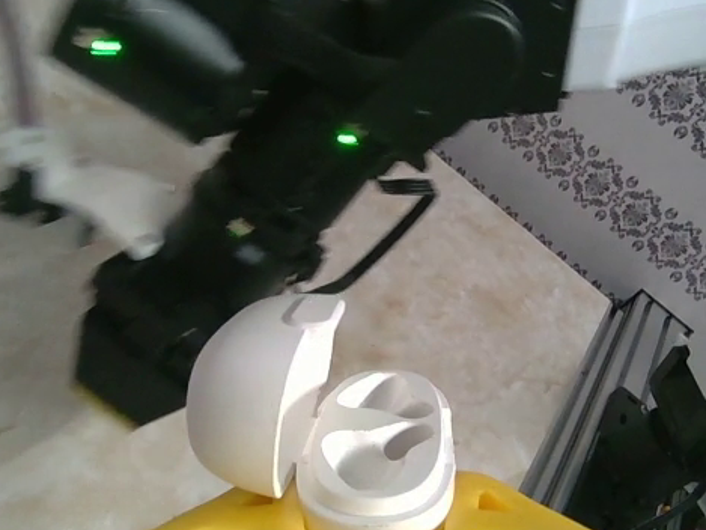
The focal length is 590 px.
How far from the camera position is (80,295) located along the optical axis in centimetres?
40.3

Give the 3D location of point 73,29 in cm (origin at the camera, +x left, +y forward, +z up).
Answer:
(8.5, 18.5, 7.2)

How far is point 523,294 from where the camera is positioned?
24.77 inches

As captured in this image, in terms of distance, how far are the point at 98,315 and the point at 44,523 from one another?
13.3cm

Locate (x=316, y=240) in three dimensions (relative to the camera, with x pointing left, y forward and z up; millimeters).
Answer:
(15, 252, 10)

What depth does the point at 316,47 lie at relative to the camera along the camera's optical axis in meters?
0.192

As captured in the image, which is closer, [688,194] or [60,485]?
[60,485]

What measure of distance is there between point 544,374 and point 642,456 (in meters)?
0.116

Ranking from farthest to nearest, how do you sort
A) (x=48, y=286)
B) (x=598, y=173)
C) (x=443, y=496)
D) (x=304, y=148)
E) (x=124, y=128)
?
(x=598, y=173) > (x=124, y=128) > (x=48, y=286) > (x=304, y=148) > (x=443, y=496)

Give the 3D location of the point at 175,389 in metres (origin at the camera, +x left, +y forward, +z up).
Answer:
(0.077, 0.256, -0.054)

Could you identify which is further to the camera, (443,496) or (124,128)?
(124,128)

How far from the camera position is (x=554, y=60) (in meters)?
0.192

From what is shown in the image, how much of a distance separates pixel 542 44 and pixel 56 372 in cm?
32.4

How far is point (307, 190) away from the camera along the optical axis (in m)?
0.230

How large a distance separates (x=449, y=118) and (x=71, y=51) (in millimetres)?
121

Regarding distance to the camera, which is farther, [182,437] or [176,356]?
[182,437]

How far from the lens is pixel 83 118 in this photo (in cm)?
52.0

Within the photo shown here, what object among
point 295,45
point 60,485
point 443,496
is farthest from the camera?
point 60,485

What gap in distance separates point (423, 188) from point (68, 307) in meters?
0.256

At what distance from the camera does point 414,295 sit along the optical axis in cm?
55.2

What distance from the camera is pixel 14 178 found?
24.4cm

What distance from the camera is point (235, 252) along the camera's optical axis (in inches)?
9.45
